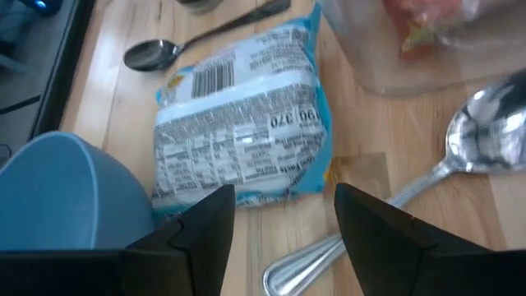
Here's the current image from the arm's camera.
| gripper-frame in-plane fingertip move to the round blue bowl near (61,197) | left 7.1 inches, down 2.3 inches |
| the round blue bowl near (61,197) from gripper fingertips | 8.4 inches |
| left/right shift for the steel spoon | right 3.4 inches |
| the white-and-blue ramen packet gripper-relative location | left 1.0 inches, up 0.7 inches, forward 2.1 inches |
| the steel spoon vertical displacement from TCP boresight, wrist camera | up 0.4 inches |
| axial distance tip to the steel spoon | 1.0 inches |
